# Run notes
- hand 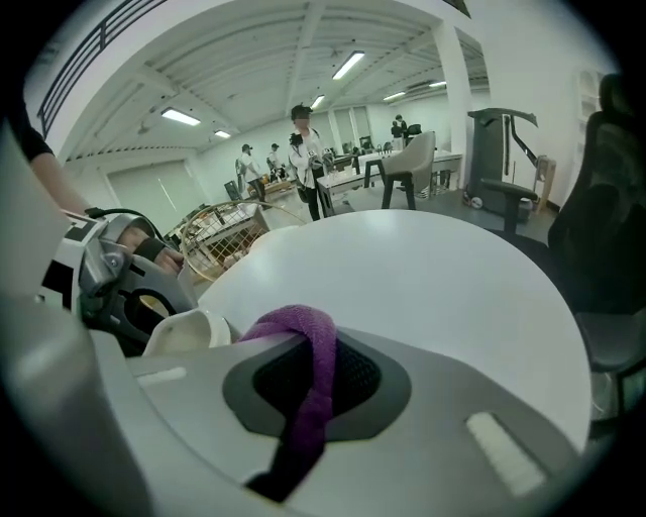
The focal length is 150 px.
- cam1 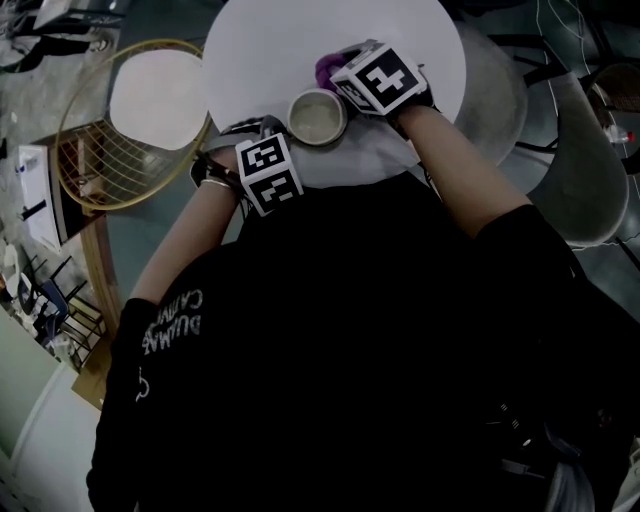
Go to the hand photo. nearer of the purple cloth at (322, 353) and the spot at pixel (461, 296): The purple cloth at (322, 353)
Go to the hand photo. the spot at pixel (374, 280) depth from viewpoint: 0.176 m
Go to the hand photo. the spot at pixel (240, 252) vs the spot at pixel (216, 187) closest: The spot at pixel (240, 252)
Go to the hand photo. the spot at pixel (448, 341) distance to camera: 0.097 m
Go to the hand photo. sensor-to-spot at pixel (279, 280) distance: 0.225 m
